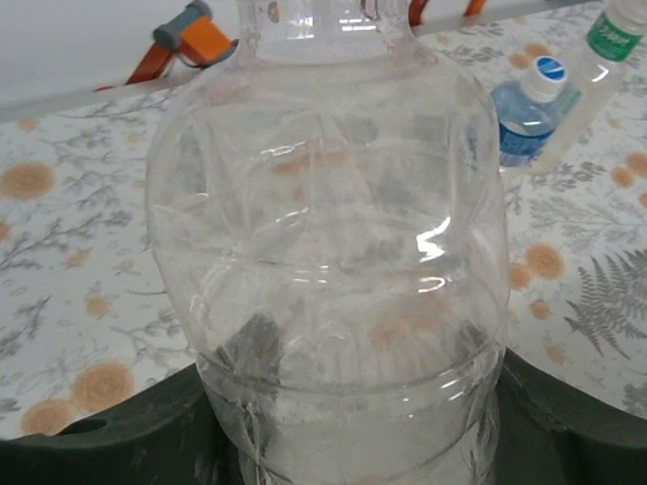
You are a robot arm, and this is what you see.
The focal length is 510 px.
For a 1.7 cm opening, is the white cap near (543,79) narrow enough? Nope
Give the depth of the white cap near (543,79) relative to the camera. No need to be exact. 40 cm
